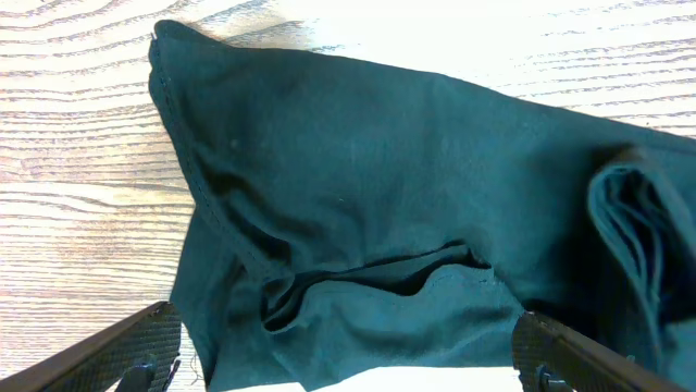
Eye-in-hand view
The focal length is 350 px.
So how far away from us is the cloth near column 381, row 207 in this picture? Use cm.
20.2 centimetres
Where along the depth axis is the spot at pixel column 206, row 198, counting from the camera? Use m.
0.196 metres
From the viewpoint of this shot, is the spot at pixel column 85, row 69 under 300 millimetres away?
Yes
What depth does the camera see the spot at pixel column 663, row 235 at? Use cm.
19.4 centimetres
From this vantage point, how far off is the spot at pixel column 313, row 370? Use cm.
21.9 centimetres
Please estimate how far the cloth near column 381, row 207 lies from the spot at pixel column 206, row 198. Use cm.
9.8 centimetres
